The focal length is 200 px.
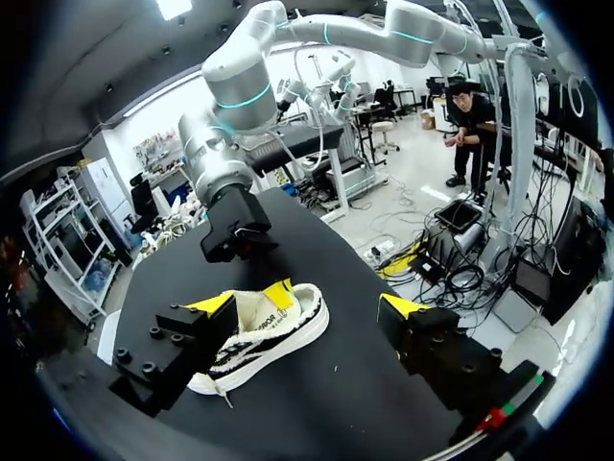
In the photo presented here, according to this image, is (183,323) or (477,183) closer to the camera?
(183,323)

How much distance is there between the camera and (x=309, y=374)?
0.700 ft

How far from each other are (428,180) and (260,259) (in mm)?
2081

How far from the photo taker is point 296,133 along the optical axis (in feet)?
5.00

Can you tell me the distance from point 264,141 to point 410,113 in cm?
509.0

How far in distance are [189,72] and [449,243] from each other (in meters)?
5.11

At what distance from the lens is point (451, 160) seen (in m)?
2.06

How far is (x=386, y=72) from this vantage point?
4.11m

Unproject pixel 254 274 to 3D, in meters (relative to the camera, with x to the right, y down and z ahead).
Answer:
(-0.110, 0.099, 0.394)

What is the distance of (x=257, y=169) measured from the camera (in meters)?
1.24

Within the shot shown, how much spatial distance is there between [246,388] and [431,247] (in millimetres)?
1114

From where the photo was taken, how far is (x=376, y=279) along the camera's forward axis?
308 millimetres

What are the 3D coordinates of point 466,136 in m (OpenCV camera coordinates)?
(1.283, -0.721, 1.156)

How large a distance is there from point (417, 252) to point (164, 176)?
4619 mm

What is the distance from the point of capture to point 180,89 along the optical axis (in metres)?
3.16

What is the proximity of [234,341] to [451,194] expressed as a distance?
2.06m

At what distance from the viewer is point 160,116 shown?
3233 millimetres

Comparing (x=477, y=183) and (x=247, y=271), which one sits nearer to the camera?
(x=247, y=271)

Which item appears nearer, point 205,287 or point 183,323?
point 183,323

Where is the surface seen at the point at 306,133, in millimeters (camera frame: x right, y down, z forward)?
(-18, -704, 1432)

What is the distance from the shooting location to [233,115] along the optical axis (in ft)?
0.88

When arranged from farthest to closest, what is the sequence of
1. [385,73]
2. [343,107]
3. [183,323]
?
[385,73]
[343,107]
[183,323]

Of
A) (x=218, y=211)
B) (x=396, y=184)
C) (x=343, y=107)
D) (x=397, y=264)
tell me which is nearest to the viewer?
(x=218, y=211)
